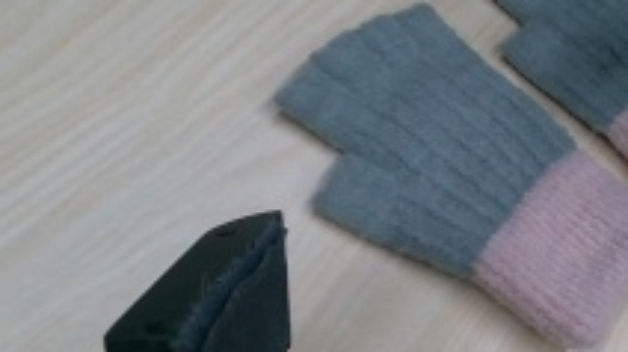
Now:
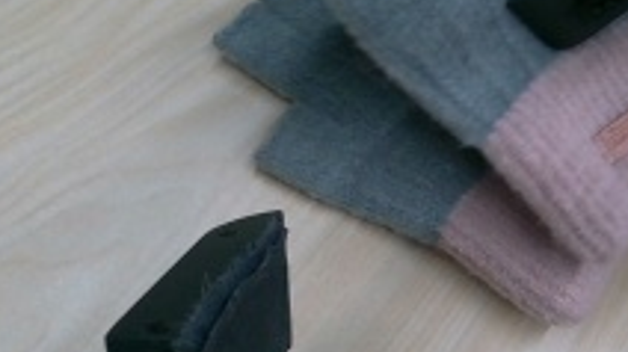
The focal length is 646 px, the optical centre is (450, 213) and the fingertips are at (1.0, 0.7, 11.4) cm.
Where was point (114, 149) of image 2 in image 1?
[192, 196]
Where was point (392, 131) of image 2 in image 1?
[431, 177]
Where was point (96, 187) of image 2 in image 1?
[177, 231]
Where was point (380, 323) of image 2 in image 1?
[422, 347]
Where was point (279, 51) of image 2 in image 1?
[332, 107]
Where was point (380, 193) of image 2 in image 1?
[421, 233]
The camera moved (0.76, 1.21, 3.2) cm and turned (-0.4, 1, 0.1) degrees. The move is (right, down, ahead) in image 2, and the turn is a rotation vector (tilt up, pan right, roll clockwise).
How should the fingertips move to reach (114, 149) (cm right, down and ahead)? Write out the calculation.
Match in image 1: (192, 196)
Lens distortion: small
Without the rotation = (192, 196) rotated by (0.4, -1, -0.1) degrees = (179, 192)
Parallax in x = 179 - 114 = 65 px
Pixels from centre = 179 - 450 = -271 px
Depth = (focal length × move right - pixels from centre × move ahead) / parallax = (646 × 0.76 - (-271) × 3.2) / 65 = (490.96 - (-867.2)) / 65 = 1358.16 / 65 = 20.9 cm
Right of the camera = (x - centre x) × depth / focal length = (114 - 450) × 20.9 / 646 = -10.9 cm
Down from the camera = (y - centre y) × depth / focal length = (149 - 213) × 20.9 / 646 = -2.1 cm
Offset = (right, down, depth) - fingertips = (-10.9, -2.1, 20.9) - (1.0, 0.7, 11.4) = (-11.9, -2.8, 9.5) cm
If I closed now, would that point be between the fingertips? no
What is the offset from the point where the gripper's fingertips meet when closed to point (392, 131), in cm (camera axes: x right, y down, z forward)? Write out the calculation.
Match in image 1: (431, 177)
Lens distortion: small
Without the rotation = (431, 177) rotated by (0.4, -1, -0.1) degrees = (420, 172)
Parallax in y = 172 - 131 = 41 px
Pixels from centre = 172 - 213 = -41 px
Depth = (focal length × move down - pixels from centre × move ahead) / parallax = (646 × 1.21 - (-41) × 3.2) / 41 = (781.66 - (-131.2)) / 41 = 912.86 / 41 = 22.3 cm
Right of the camera = (x - centre x) × depth / focal length = (392 - 450) × 22.3 / 646 = -2.0 cm
Down from the camera = (y - centre y) × depth / focal length = (131 - 213) × 22.3 / 646 = -2.8 cm
Offset = (right, down, depth) - fingertips = (-2.0, -2.8, 22.3) - (1.0, 0.7, 11.4) = (-3.0, -3.5, 10.9) cm
If I closed now, would that point be between the fingertips? no
